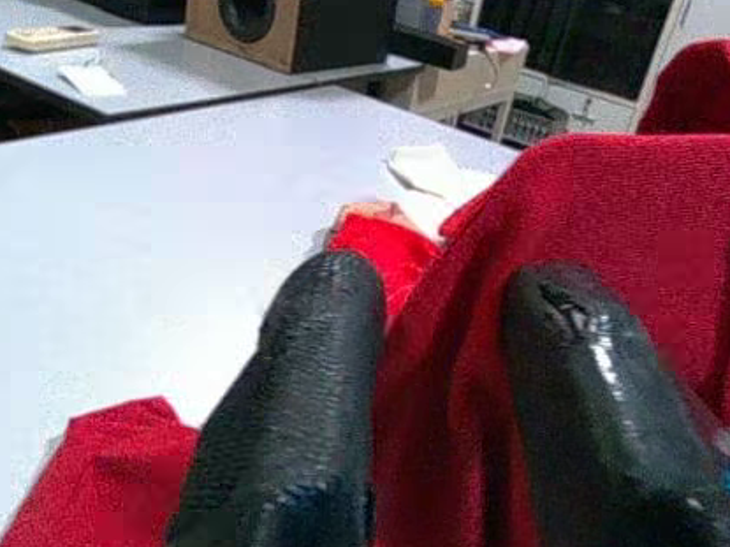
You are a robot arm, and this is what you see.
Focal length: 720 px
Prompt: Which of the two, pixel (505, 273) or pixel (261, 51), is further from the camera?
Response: Pixel (261, 51)

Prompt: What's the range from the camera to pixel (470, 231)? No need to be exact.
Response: About 4 inches

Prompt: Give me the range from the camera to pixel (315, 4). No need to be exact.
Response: About 39 inches

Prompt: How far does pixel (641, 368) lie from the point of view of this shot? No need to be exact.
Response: About 3 inches

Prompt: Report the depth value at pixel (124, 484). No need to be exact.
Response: About 11 inches

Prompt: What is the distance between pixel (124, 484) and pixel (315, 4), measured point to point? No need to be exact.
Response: About 33 inches

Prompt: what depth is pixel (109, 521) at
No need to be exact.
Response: About 11 inches

